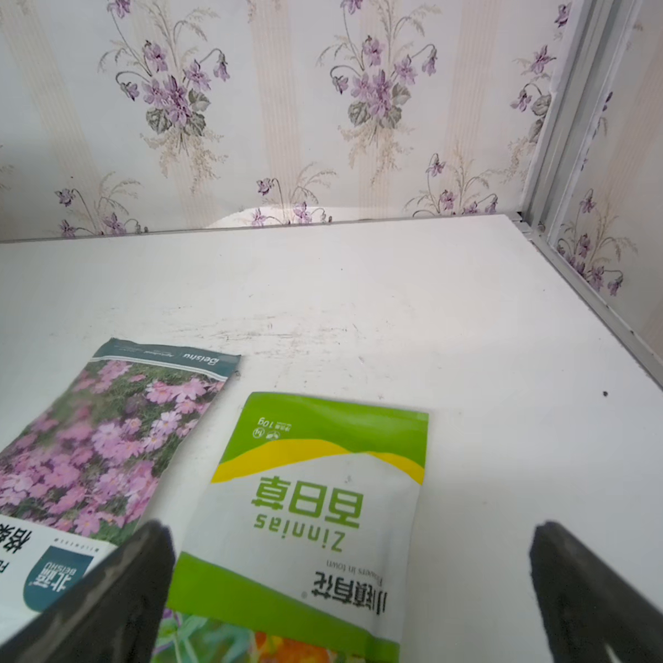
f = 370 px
Q: Which way is the grey-topped pink-blossom bag @ (85, 453) from the fingertips, left or right, and how far? In centimetres, please.
A: left: 15.0
Q: What distance along the pointing axis separates the jaws from the grey-topped pink-blossom bag @ (85, 453)? In centimetres, please.
A: 9.9
